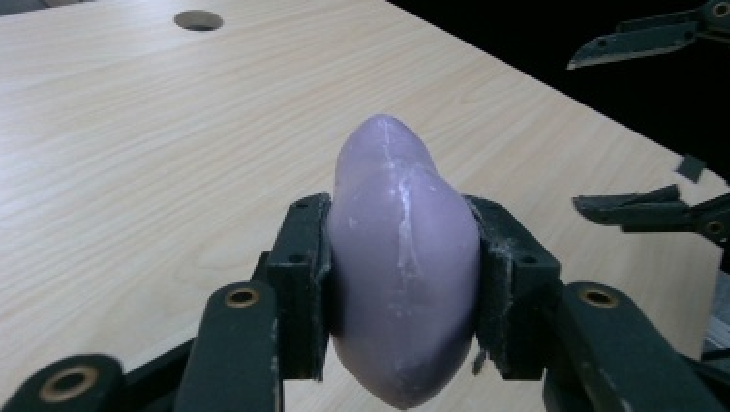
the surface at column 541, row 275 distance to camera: 2.8 in
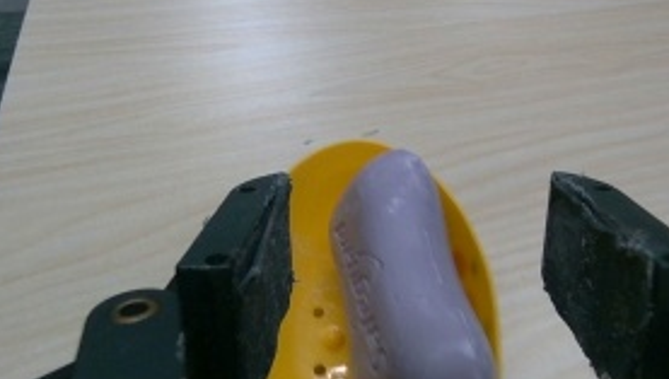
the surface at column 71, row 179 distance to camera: 10.3 in
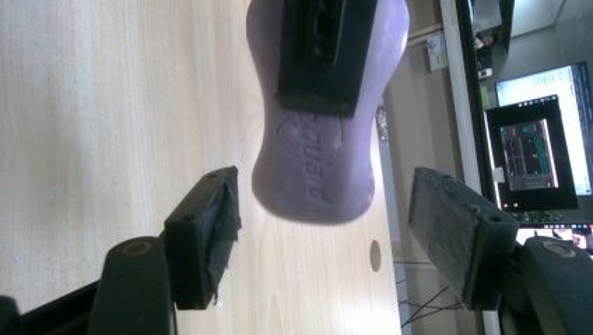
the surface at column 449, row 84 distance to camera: 65.5 in
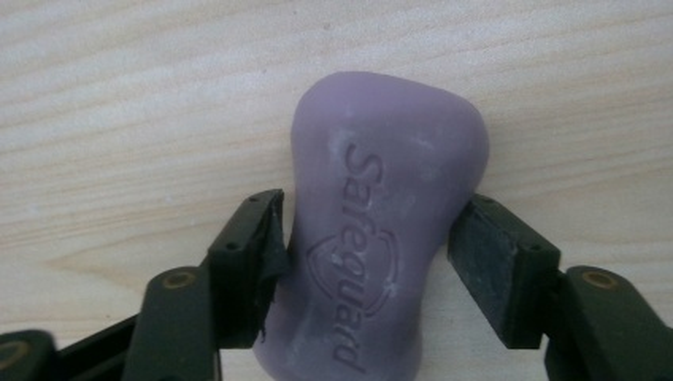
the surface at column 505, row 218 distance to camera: 3.0 in
